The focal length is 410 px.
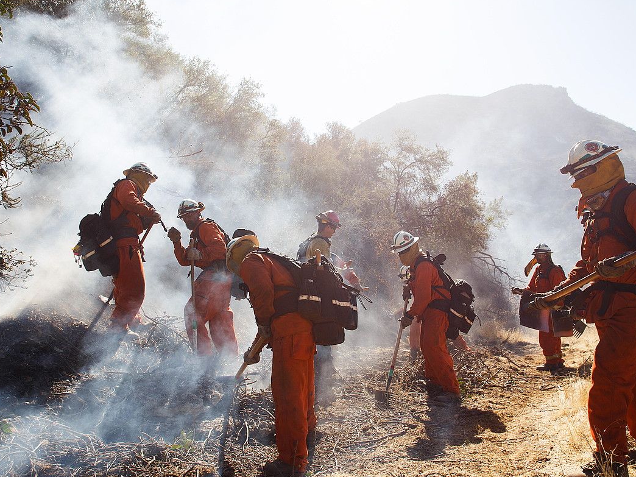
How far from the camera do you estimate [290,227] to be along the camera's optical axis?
11320 mm

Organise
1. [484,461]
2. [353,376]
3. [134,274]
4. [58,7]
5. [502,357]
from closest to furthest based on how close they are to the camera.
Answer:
[484,461] → [134,274] → [353,376] → [502,357] → [58,7]

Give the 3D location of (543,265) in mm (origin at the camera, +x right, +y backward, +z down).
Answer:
(4088, -7388, 484)

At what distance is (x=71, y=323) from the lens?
4911mm

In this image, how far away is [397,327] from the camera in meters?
10.4

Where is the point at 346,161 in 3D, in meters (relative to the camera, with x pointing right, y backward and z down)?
(1.23, -17.68, -3.33)

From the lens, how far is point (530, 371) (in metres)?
6.81

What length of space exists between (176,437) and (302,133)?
17047 millimetres

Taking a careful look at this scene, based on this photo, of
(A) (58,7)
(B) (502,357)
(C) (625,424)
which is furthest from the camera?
(A) (58,7)

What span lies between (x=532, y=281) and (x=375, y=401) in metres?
4.26

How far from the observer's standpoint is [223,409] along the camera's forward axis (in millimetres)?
4085

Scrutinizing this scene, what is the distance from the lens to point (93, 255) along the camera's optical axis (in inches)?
191

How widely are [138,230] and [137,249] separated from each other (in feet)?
0.81

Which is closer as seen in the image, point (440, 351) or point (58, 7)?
point (440, 351)

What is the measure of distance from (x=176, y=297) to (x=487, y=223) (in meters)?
12.3

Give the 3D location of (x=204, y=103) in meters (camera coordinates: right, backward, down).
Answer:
(-3.71, -13.39, -4.42)

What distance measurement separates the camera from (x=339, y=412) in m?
4.67

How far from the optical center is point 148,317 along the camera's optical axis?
18.7 feet

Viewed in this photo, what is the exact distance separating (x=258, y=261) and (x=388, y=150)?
14839mm

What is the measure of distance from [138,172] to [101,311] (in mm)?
1949

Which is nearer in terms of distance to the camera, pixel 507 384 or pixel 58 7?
pixel 507 384

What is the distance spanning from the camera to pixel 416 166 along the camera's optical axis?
16356 millimetres

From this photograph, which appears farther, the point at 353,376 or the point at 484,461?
the point at 353,376
